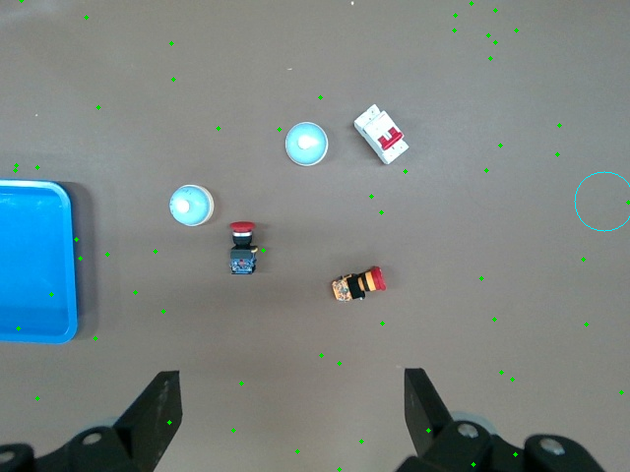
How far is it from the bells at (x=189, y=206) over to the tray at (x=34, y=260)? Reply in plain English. The Euclidean distance from the bells at (x=189, y=206) to the tray at (x=34, y=260) measures 29.9 cm.
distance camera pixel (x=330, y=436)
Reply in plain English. Pixel (x=330, y=436) is at a depth of 64.1 cm.
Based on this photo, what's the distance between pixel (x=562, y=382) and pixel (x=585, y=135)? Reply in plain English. The direct distance between pixel (x=562, y=382) and pixel (x=585, y=135) works out to 38.5 cm.
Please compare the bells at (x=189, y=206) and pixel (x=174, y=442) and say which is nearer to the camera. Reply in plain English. Looking at the bells at (x=189, y=206) and pixel (x=174, y=442), the camera sits closer to the bells at (x=189, y=206).
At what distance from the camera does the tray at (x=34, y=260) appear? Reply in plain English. The photo places the tray at (x=34, y=260) at a depth of 62.3 cm.
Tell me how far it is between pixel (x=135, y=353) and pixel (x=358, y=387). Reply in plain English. The segment joining pixel (x=135, y=353) and pixel (x=358, y=387) has a length of 38.0 cm.
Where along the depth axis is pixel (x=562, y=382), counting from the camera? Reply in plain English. From where the picture was taken, pixel (x=562, y=382) is about 60.4 cm away.
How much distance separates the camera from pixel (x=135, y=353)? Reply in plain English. The depth of pixel (x=135, y=353) is 64.0 cm.
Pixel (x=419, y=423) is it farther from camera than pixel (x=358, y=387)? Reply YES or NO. NO
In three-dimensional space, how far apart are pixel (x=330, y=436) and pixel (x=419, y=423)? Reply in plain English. Straight-line distance, pixel (x=330, y=436) to pixel (x=419, y=423): 58.4 cm.
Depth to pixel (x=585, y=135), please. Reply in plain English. The depth of pixel (x=585, y=135) is 55.0 cm.
